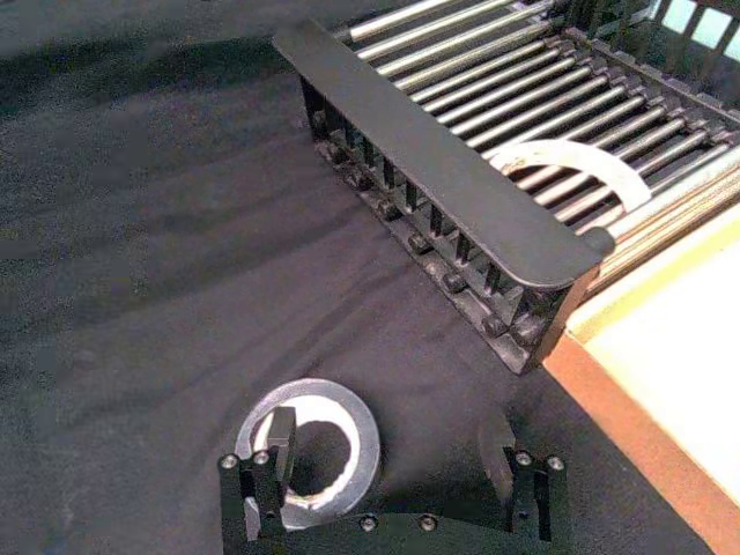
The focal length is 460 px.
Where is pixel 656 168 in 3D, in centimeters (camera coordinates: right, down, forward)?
(17.6, -7.2, 28.0)

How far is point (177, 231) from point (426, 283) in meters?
0.164

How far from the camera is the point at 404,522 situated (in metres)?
0.117

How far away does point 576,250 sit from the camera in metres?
0.149

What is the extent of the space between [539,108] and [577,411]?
0.210 meters

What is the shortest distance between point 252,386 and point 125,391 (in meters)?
0.066

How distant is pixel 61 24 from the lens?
0.486 metres

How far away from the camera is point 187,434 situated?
0.705ft

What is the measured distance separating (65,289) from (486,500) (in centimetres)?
26.2

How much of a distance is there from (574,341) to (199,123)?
0.319 meters

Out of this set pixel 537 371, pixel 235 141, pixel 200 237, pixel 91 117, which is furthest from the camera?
pixel 91 117

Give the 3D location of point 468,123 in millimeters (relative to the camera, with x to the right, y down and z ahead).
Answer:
(66, -111, 312)

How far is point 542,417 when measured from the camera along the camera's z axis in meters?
0.205

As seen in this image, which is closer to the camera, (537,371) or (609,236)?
(609,236)

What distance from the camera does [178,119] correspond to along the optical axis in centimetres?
36.6

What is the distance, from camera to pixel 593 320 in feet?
0.653

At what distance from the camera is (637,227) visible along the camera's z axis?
16.9cm

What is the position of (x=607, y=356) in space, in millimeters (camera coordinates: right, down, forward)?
(112, 35, 217)

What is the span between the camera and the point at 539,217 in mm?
159

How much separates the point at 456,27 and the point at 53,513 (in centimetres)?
36.0

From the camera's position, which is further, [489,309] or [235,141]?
[235,141]

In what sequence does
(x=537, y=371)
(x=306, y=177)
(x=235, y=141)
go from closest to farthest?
(x=537, y=371) < (x=306, y=177) < (x=235, y=141)

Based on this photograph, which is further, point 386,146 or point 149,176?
point 149,176
